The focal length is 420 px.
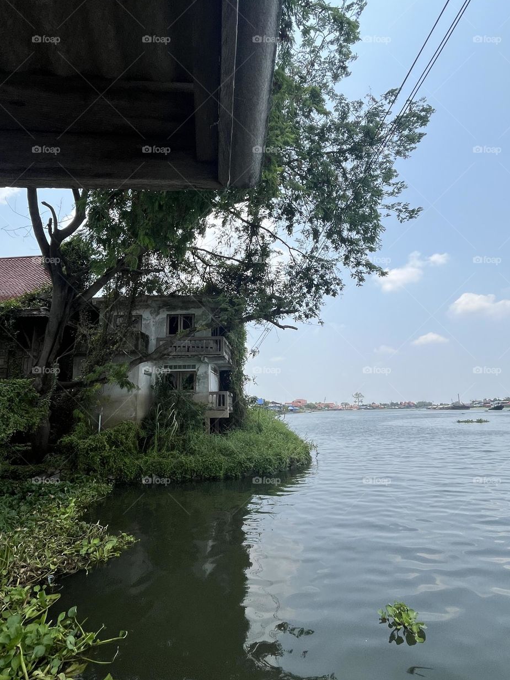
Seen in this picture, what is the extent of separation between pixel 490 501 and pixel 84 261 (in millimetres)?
12819

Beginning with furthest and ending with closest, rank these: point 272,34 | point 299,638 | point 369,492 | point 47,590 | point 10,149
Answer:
point 369,492 > point 47,590 > point 299,638 > point 10,149 > point 272,34

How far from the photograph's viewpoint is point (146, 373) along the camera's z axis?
52.2 feet

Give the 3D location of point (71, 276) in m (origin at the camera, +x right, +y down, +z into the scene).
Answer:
(-5.11, -1.77, 11.68)

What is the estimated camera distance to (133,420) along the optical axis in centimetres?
1454

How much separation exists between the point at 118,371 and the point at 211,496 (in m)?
4.10

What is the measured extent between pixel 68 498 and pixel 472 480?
34.5ft

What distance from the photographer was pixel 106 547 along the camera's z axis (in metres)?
6.23

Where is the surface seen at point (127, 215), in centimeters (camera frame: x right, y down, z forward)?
(-155, -151, 509)

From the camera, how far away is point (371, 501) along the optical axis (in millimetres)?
9491

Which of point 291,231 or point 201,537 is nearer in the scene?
point 201,537

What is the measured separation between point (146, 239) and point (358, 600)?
4.70 metres

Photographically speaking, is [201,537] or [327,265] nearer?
[201,537]

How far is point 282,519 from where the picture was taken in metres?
8.50

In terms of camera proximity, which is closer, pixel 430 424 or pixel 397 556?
pixel 397 556

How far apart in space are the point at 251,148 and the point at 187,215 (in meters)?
2.45

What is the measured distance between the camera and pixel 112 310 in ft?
47.4

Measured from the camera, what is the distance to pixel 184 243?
16.3 feet

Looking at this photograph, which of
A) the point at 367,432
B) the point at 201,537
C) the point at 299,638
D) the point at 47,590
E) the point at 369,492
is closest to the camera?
the point at 299,638

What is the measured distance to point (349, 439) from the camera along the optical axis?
28899 mm

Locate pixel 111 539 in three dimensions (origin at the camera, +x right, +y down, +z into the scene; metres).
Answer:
(-2.25, 3.11, 6.59)

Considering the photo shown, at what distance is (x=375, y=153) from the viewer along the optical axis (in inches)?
440

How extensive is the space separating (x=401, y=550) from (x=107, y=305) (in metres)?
11.7
